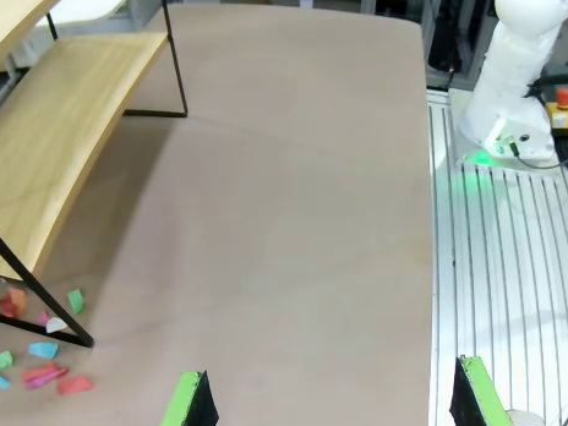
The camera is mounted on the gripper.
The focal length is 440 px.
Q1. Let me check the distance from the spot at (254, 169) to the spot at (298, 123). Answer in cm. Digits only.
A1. 11.9

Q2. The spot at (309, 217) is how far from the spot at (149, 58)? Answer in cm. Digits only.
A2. 30.2

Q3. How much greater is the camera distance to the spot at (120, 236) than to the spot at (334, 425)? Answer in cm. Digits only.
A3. 14.9

